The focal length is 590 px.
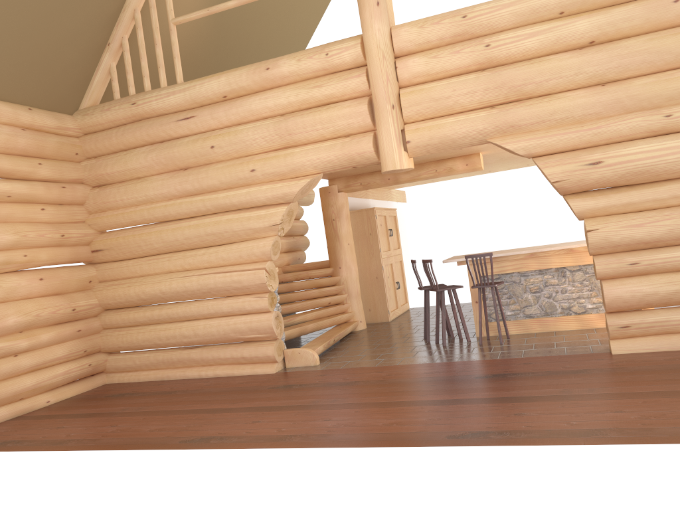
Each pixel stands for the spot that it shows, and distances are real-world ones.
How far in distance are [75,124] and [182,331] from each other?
3.80m

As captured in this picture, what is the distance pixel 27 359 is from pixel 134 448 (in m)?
3.43

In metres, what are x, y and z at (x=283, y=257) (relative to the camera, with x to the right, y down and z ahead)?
(-1.15, 0.05, 11.97)

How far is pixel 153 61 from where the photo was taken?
10.4 m

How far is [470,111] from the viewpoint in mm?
7529

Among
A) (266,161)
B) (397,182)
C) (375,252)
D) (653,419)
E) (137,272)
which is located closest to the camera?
(653,419)

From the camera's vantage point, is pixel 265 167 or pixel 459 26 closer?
pixel 459 26

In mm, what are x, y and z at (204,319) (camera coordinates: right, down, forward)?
(-2073, 983, 9033)

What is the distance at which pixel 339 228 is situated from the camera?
458 inches

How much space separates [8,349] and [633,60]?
870 centimetres

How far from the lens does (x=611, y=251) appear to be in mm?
7039

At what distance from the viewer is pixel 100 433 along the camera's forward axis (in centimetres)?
654

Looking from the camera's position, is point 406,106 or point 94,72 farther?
point 94,72

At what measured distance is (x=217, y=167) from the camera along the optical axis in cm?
872

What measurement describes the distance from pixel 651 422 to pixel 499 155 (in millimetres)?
7608

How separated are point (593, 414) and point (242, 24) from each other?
33.2ft

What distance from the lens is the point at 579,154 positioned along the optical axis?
7041mm

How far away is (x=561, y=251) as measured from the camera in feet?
28.5

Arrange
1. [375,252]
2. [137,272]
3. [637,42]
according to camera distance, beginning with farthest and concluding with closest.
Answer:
[375,252]
[137,272]
[637,42]

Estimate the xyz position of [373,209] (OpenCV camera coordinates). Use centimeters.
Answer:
(70, -95, 1225)

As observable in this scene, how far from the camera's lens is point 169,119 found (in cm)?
900

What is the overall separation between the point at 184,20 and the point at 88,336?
5158 millimetres

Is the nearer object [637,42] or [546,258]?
[637,42]
